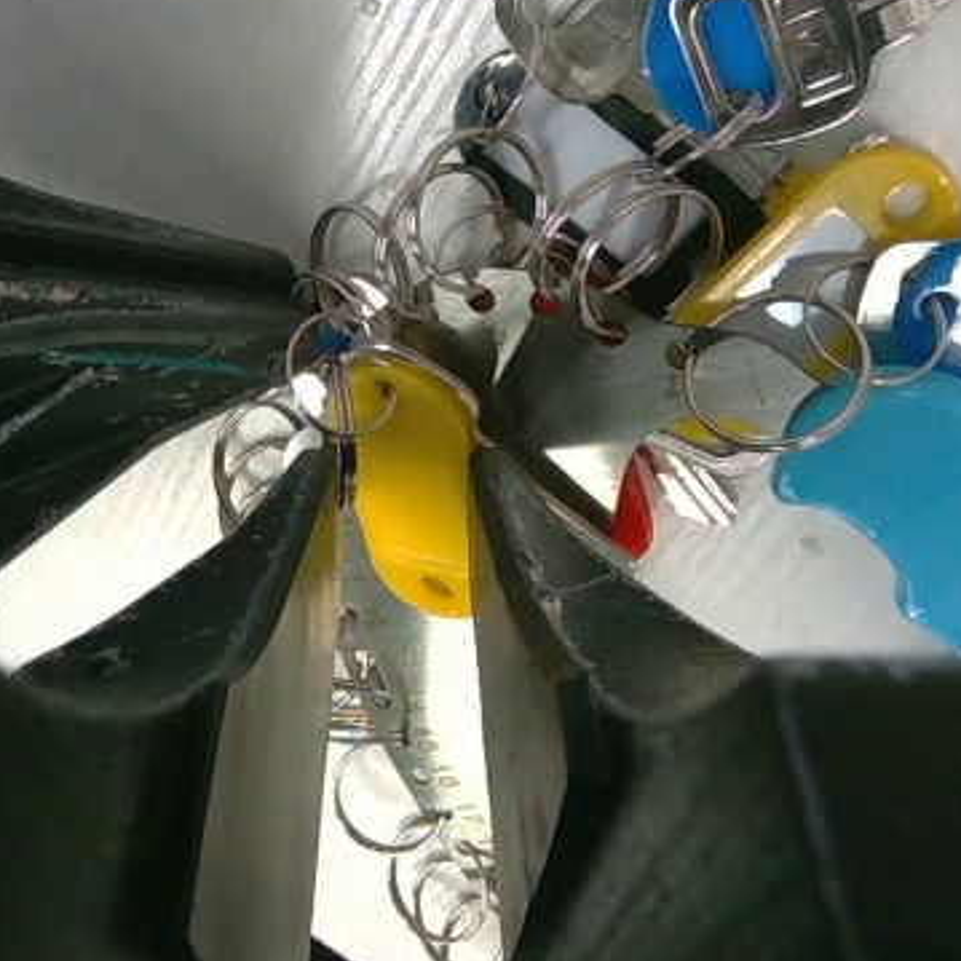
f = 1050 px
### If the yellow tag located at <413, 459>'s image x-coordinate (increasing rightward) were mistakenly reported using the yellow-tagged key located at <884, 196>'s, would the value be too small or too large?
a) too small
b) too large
b)

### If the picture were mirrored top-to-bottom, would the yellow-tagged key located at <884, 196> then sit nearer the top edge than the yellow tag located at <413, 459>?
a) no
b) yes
a)

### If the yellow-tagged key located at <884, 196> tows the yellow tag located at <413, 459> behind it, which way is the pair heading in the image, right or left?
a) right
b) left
a)

